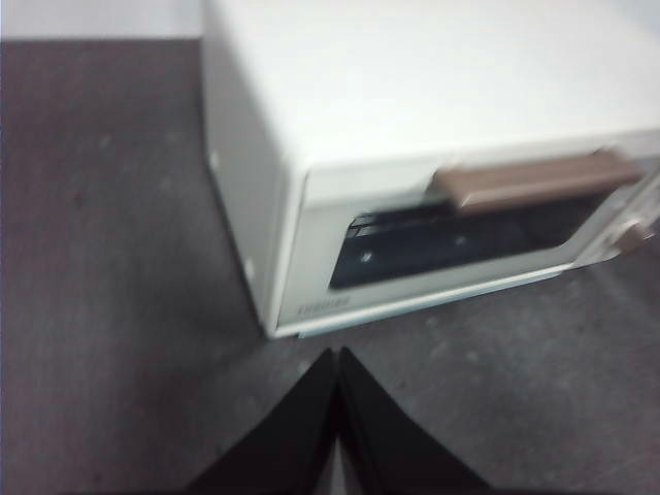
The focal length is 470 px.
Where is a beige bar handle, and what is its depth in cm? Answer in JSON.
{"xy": [509, 186], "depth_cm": 25.0}
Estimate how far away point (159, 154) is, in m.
0.49
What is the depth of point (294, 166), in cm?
22.0
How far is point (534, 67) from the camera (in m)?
0.31
